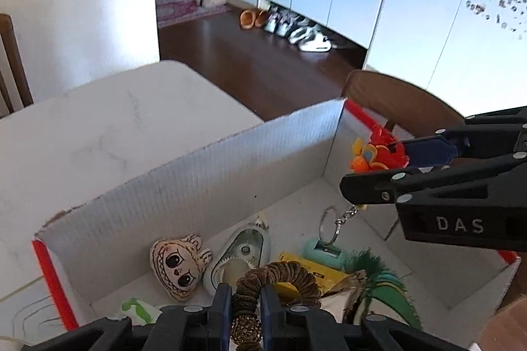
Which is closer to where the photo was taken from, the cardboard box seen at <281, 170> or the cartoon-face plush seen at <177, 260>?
the cartoon-face plush

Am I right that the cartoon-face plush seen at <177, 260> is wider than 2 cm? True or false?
true

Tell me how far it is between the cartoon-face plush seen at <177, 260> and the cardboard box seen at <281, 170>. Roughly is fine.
about 13 cm

